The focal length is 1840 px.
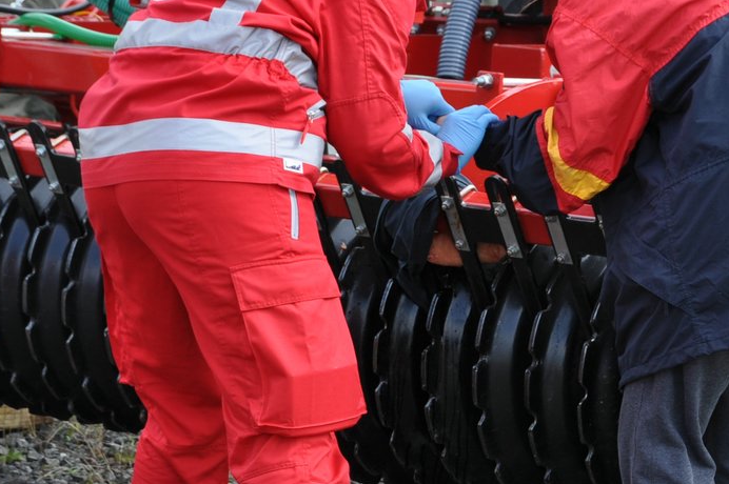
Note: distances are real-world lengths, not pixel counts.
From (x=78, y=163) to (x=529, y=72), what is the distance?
111 cm

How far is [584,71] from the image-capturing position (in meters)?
3.02

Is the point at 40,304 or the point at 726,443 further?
the point at 40,304

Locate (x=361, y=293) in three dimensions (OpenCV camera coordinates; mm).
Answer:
(-5, 102, 3652)

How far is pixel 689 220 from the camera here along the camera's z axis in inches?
116

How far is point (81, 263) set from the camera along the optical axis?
13.2 feet

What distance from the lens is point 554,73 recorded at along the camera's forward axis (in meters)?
4.05

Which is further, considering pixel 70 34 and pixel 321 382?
pixel 70 34

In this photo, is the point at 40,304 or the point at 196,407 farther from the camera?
the point at 40,304

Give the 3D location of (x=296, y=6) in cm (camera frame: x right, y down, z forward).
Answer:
(-11, -38, 295)

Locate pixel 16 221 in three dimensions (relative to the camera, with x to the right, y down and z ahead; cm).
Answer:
(-78, -5, 418)

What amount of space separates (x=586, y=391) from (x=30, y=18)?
2.04 metres

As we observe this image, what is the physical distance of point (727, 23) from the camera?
2936 millimetres

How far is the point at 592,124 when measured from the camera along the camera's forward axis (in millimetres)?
2990

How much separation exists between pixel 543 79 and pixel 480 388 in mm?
705

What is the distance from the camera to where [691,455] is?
9.93 ft

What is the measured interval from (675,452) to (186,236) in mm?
877

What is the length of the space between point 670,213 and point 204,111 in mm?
770

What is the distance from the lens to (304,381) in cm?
291

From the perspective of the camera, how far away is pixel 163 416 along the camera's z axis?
3189 mm

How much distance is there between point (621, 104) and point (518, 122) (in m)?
0.30
